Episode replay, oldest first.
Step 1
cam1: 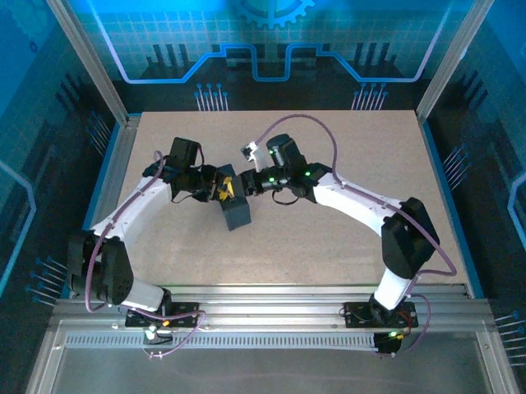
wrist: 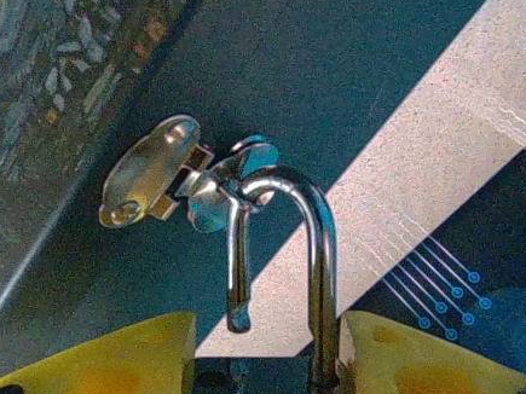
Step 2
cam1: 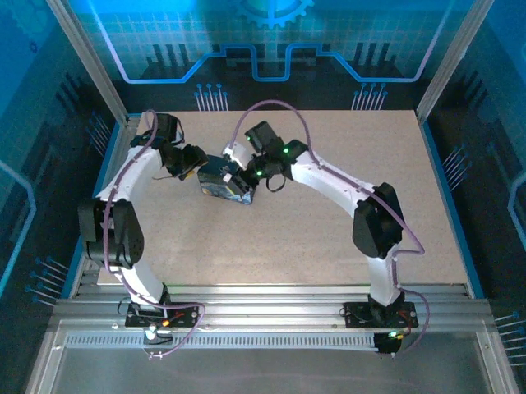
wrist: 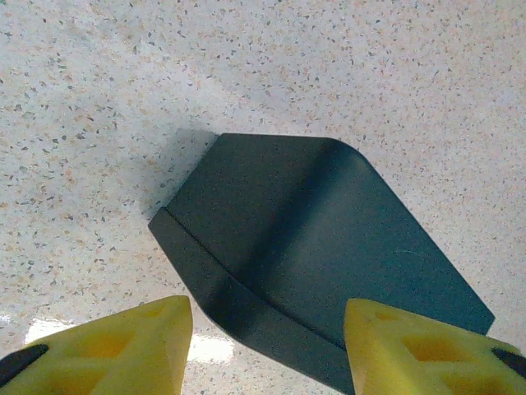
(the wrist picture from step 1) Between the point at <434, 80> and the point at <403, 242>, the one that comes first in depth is the point at <434, 80>.
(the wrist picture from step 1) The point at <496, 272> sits 0.773 m from the camera.
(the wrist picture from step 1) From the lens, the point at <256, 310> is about 0.513 m away.
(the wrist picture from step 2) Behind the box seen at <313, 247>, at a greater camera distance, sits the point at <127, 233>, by 0.093 m.
